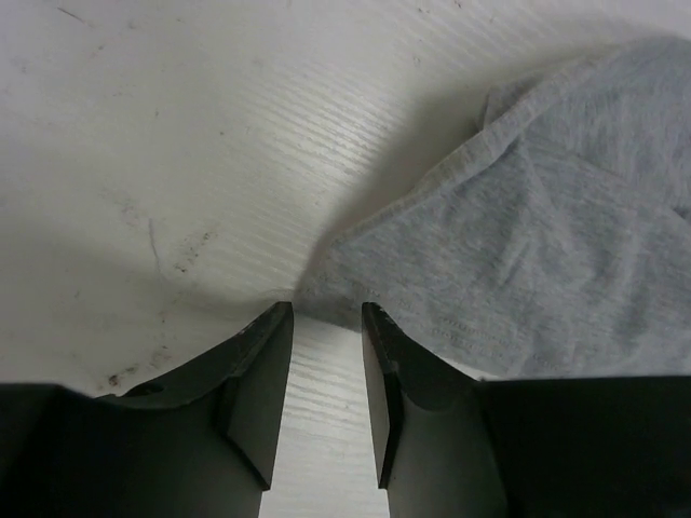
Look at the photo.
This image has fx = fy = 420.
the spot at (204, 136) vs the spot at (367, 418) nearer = The spot at (204, 136)
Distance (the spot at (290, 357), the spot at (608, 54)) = 6.8 inches
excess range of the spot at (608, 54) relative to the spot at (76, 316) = 1.4 inches
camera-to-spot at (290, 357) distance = 6.1 inches
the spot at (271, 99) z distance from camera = 5.4 inches
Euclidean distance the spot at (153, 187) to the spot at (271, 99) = 1.9 inches
